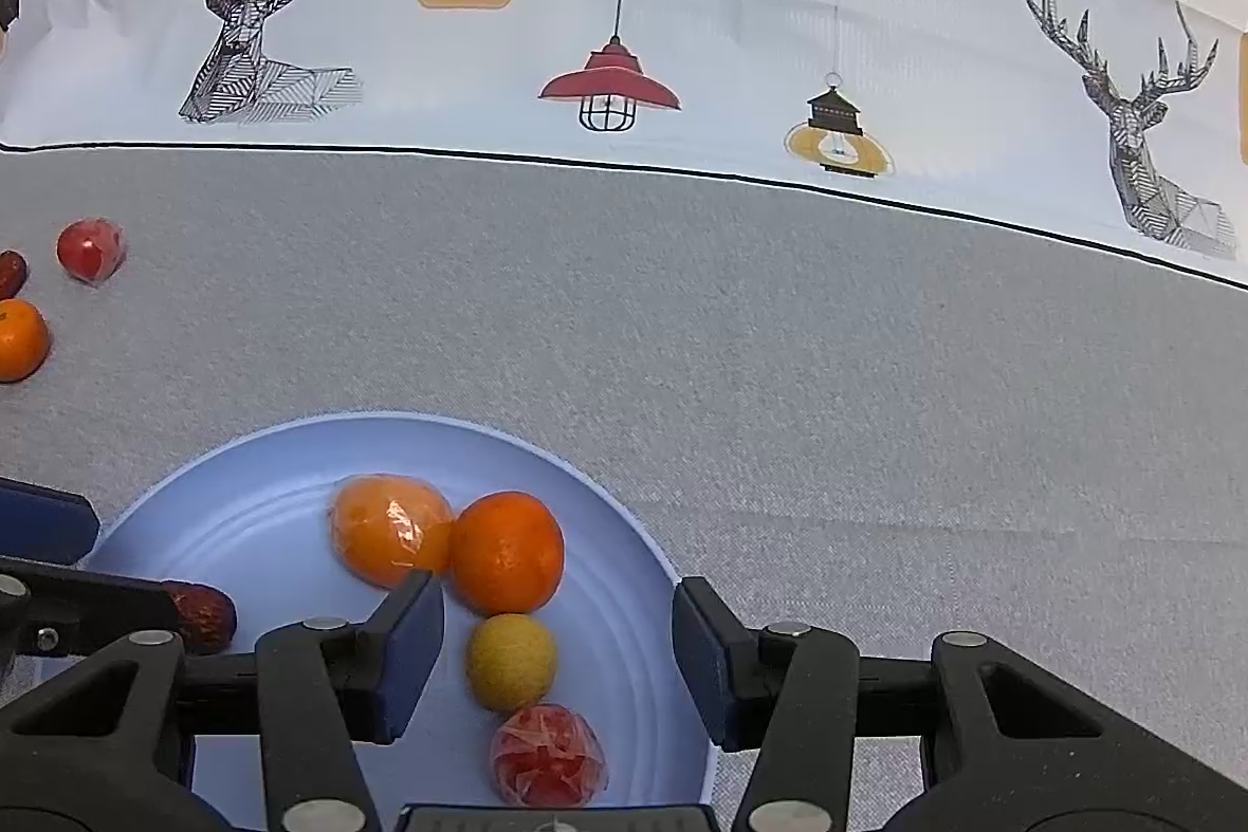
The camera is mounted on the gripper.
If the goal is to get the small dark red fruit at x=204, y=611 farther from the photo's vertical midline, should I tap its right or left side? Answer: right
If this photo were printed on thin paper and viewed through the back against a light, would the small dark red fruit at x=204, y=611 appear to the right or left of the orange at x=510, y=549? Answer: right
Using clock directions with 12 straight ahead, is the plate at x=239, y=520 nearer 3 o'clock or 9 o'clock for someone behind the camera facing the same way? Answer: 9 o'clock
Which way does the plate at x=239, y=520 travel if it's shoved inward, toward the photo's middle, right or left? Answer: right
